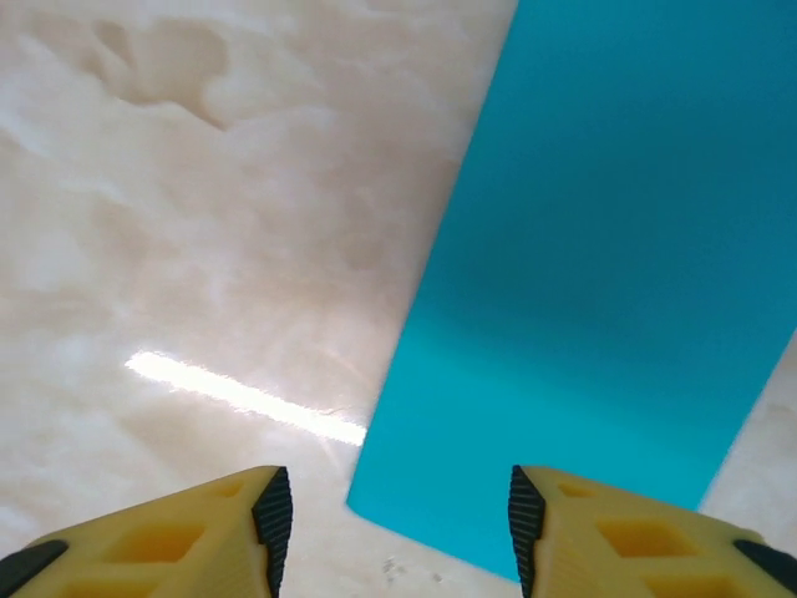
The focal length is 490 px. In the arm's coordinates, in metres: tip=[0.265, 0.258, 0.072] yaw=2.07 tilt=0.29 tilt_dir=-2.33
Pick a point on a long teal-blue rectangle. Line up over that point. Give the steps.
Long teal-blue rectangle: pixel (610, 238)
Where the gripper would land: (417, 380)
Offset right in the image ~ 0.056 m
Offset up in the image ~ 0.045 m
Image right, in the arm's axes = (cos(yaw), sin(yaw)) = (cos(2.07), sin(2.07)) = (-0.479, 0.878)
Image up, in the arm's axes = (-sin(yaw), cos(yaw)) = (-0.878, -0.479)
Move = offset right * image right + offset up * image up = 0.056 * (-0.479, 0.878) + 0.045 * (-0.878, -0.479) = (-0.066, 0.028) m
New position = tip + move = (0.265, 0.258) + (-0.066, 0.028) = (0.199, 0.286) m
Length of the move = sqrt((-0.066)**2 + 0.028**2) = 0.072 m
Lined up already (within 0.02 m)? 0.072 >= 0.02, so no
